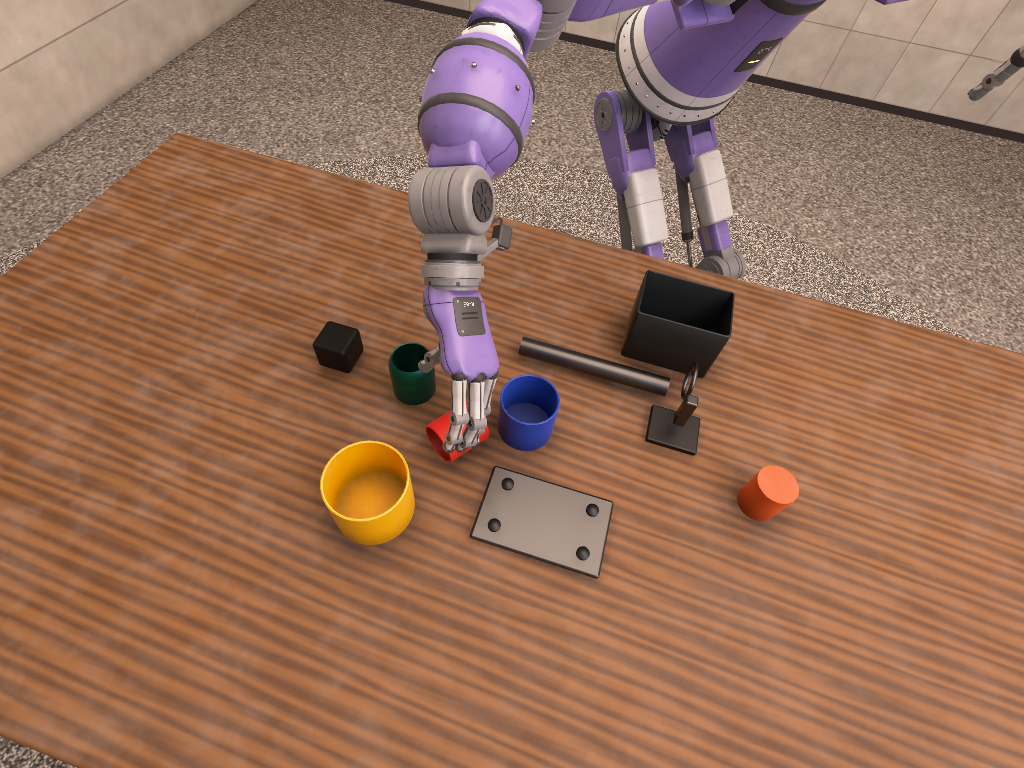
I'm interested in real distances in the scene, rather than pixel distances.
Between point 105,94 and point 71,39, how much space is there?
0.724 ft

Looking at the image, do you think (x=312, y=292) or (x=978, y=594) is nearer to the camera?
(x=978, y=594)

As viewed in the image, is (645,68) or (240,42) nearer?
(645,68)

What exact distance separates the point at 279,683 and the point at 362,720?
0.094 meters

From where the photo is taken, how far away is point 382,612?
59.3 cm

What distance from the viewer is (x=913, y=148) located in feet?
8.491

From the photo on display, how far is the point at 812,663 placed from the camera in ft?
1.957

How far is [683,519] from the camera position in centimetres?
68.0

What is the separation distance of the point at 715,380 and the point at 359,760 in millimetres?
651

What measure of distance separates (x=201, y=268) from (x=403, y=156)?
159.3 cm

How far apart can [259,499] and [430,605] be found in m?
0.247

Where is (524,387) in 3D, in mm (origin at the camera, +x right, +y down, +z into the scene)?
(17, 5, 722)

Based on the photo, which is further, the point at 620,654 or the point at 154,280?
the point at 154,280

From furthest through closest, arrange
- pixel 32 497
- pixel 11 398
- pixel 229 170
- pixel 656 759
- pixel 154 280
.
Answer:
pixel 229 170 → pixel 154 280 → pixel 11 398 → pixel 32 497 → pixel 656 759

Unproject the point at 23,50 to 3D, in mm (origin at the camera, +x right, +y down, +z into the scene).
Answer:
(-1765, -1205, 1944)

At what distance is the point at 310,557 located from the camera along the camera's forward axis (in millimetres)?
620

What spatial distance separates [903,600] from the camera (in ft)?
2.110

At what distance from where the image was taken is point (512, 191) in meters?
2.174

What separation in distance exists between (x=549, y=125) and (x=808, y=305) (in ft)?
6.248

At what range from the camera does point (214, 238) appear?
35.25 inches

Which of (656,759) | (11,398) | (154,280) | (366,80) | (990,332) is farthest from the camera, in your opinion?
(366,80)

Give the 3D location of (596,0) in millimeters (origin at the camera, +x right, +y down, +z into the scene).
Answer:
(100, -454, 637)

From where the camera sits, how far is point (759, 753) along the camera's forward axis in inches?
21.47
